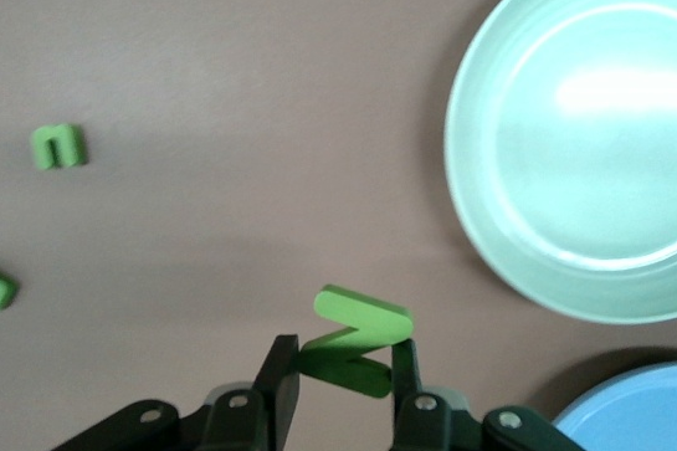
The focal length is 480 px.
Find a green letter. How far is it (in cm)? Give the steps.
Location: (354, 338)
Edge pixels: (340, 385), (370, 297)
Size in pixels = sqrt((370 - 340)**2 + (385 - 297)**2) = 93 px
Physical size ~ 3.0 cm
Distance from the camera = focal length * physical size / size in pixels = 480 * 3.0 / 93 = 15.5 cm
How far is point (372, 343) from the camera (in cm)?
15.0
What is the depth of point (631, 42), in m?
0.257
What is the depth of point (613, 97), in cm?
26.1
